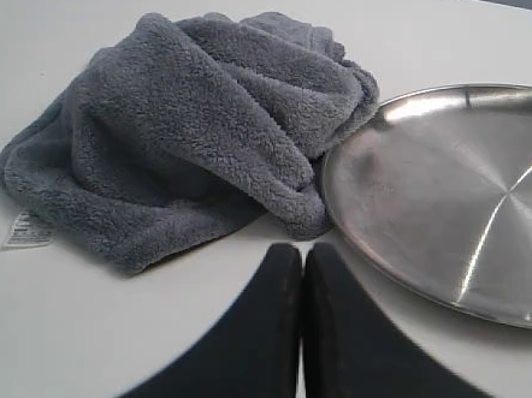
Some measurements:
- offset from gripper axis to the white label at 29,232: left: 7.1 inches; down: 4.8 inches
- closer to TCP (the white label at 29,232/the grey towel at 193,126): grey towel
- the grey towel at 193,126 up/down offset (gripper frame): down: 1.5 inches
